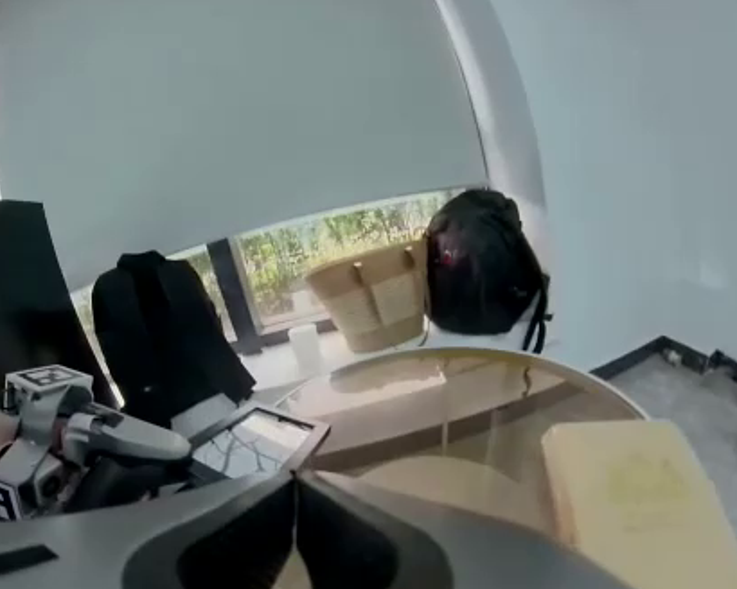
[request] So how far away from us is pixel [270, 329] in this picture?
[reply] 89.2 centimeters
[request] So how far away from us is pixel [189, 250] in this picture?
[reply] 71.2 centimeters
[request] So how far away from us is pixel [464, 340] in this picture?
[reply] 74.0 centimeters
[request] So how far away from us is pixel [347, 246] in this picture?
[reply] 109.7 centimeters
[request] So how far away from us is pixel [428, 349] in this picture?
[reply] 56.9 centimeters
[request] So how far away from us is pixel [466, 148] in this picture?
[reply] 84.1 centimeters
